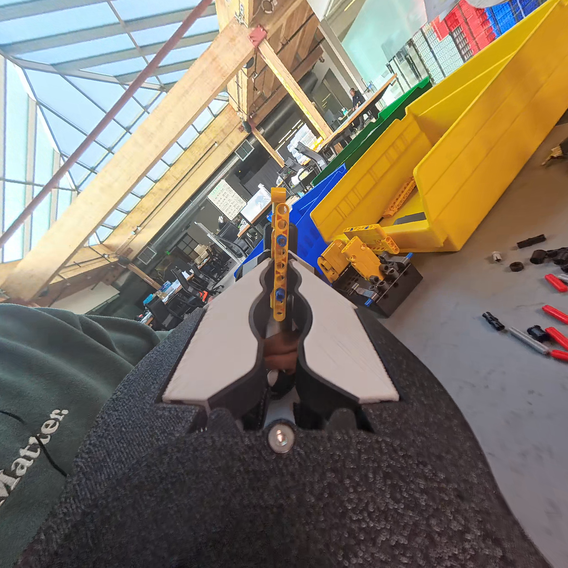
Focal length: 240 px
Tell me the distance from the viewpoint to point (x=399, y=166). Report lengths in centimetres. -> 43.1
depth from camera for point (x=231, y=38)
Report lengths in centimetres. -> 411.8
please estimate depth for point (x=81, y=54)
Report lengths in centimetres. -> 410.4
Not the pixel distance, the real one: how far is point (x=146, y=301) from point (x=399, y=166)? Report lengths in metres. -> 5.286
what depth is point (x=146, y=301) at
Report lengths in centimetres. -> 477.7
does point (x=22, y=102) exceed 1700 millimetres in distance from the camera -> yep
